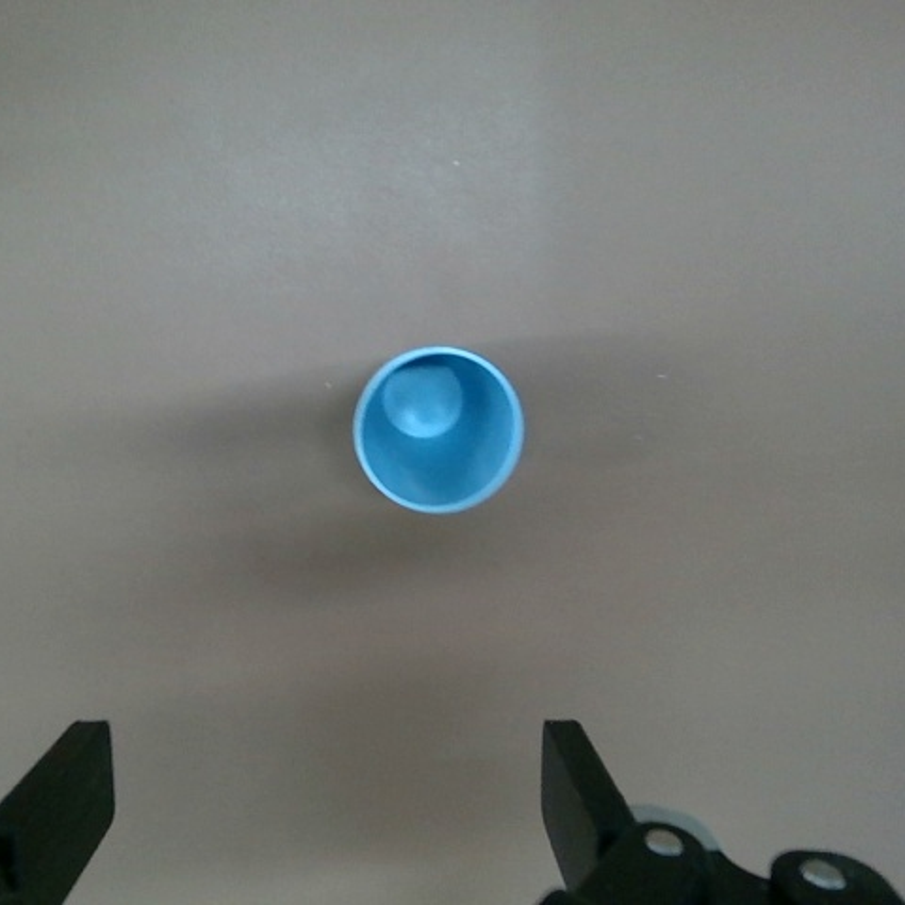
[request] How would you describe where the blue cup is, relative to the fingers, on all three gripper axes (cm)? Number only. Use signs: + is right and up and forward.
[reply] (4.8, 6.2, 29.3)
